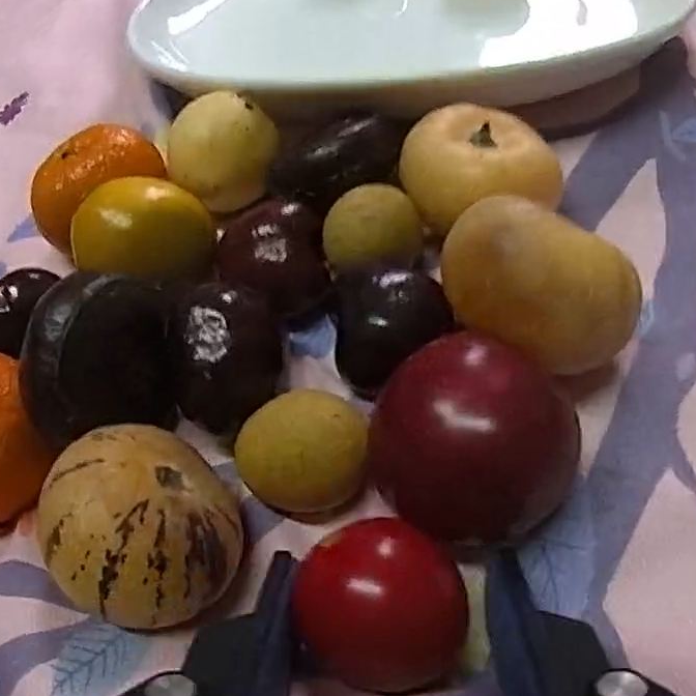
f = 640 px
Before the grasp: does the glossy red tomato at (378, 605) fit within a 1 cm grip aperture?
no
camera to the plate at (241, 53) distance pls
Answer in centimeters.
24.9 cm
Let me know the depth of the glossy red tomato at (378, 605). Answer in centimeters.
10.0 cm
